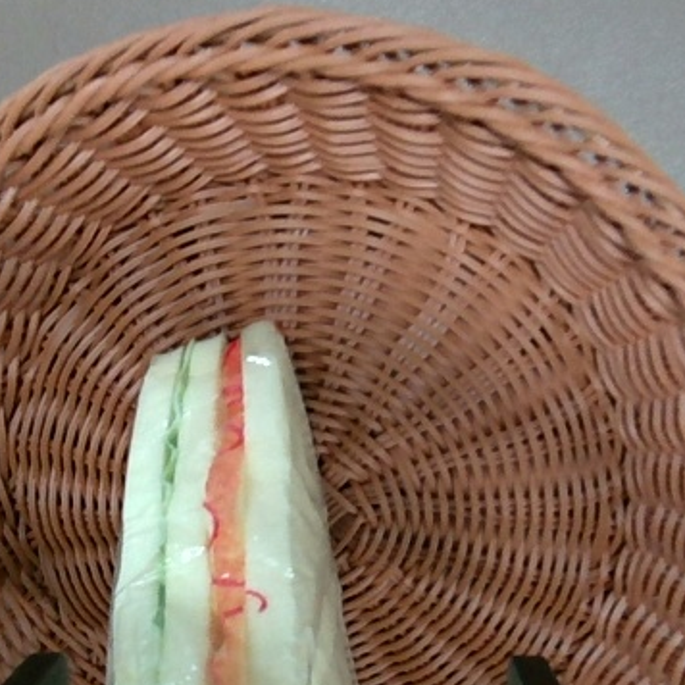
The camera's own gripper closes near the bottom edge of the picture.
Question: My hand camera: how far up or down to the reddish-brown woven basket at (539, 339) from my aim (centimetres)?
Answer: up: 6.7cm

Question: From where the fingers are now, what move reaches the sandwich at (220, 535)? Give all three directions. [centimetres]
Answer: left: 2.2cm, up: 1.7cm, forward: 3.9cm

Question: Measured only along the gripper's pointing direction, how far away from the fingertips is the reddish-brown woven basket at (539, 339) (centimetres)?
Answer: 8.7cm

